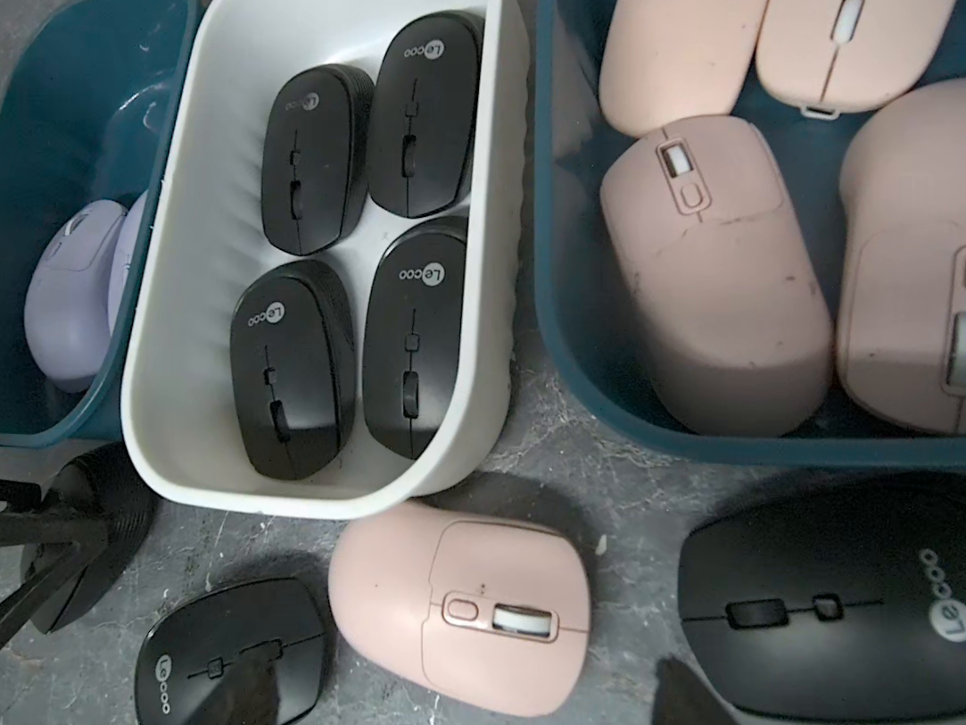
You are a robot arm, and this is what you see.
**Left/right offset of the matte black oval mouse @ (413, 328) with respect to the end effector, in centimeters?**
left by 2.3 cm

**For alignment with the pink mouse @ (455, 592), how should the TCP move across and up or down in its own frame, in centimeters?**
left by 0.5 cm and down by 7.3 cm

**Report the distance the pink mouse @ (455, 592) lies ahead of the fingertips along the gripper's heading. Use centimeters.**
8.3 cm

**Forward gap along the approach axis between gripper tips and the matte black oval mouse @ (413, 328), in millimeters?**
151 mm

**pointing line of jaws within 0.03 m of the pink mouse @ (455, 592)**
no

